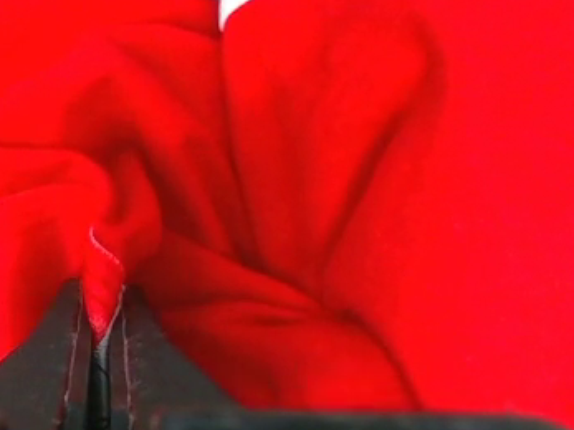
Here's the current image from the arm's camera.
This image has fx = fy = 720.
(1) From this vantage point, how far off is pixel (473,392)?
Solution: Close to 13.5 cm.
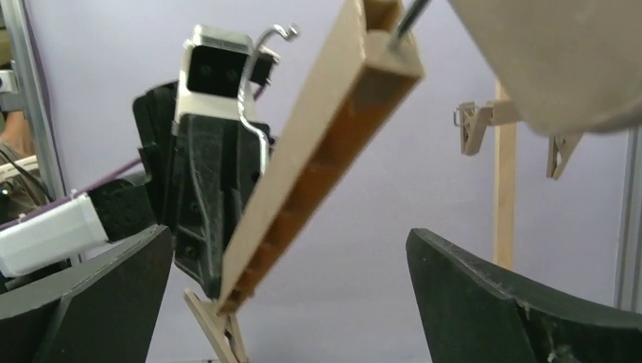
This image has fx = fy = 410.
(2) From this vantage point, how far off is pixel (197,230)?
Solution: Close to 25.7 cm.
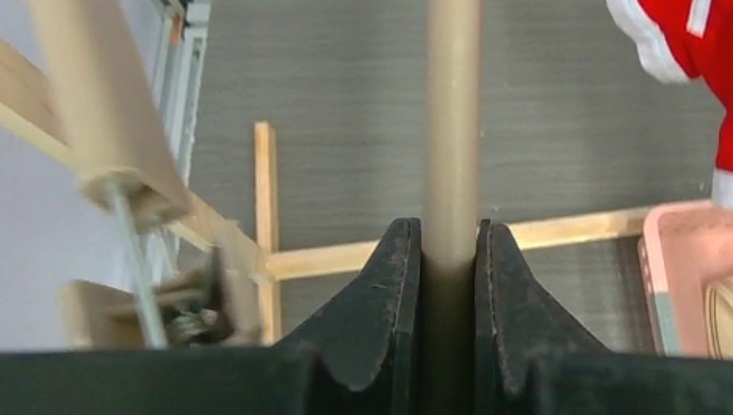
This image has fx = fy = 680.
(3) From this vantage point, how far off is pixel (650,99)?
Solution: Close to 60.5 cm.
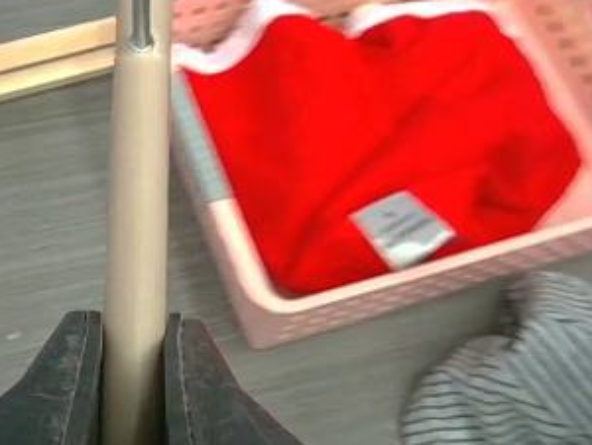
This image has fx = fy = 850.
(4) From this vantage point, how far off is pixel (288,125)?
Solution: Close to 46.0 cm.
